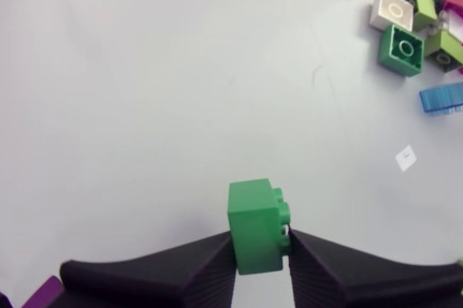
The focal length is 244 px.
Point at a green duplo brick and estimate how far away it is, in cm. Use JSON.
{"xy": [256, 223], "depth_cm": 9.5}
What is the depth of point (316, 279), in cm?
6.2
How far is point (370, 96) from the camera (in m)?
0.171
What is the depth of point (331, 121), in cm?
17.3
